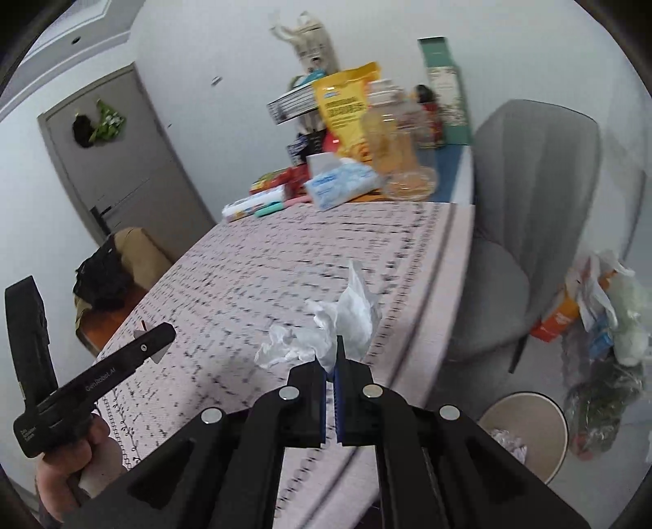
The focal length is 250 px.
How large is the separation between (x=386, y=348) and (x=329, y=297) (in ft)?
0.357

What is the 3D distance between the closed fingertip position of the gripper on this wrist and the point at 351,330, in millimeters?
35

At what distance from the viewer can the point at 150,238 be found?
73.2 cm

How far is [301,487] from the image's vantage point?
157 millimetres

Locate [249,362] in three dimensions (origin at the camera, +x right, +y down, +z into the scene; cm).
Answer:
(-9.2, 10.1, 28.0)

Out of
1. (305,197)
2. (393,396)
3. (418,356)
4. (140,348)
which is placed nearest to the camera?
(393,396)

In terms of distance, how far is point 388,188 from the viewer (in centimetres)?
44.5

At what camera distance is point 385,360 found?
0.229m

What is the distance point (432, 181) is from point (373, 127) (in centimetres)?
14.8

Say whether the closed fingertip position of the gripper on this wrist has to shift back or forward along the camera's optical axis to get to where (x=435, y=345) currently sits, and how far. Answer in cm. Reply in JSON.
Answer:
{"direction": "forward", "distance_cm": 9.2}

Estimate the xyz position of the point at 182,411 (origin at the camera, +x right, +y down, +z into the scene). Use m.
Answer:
(-0.184, 0.170, 0.249)

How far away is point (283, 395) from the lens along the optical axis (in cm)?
7.7

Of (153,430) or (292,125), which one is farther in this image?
(292,125)

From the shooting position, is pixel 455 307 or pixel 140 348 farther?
pixel 455 307

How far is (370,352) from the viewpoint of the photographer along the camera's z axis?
0.789 feet

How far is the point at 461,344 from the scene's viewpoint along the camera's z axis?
0.498m

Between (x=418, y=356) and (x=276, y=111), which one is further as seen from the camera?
(x=276, y=111)

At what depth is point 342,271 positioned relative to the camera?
0.348 meters

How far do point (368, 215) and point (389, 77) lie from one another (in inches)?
23.61

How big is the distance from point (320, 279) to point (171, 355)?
0.273 meters

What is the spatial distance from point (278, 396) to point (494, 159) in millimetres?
793

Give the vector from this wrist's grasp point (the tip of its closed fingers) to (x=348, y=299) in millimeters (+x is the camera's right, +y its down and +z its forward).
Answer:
(15, -22, 50)

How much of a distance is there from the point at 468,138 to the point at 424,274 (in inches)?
23.55

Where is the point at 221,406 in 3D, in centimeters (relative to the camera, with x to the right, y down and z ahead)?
(-11.9, 14.6, 24.3)

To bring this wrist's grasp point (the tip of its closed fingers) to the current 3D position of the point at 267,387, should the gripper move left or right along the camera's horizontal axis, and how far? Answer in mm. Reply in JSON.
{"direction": "left", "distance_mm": 64}

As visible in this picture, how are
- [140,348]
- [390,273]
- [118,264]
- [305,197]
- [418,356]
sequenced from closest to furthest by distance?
1. [140,348]
2. [418,356]
3. [390,273]
4. [305,197]
5. [118,264]

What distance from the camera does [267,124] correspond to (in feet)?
3.310
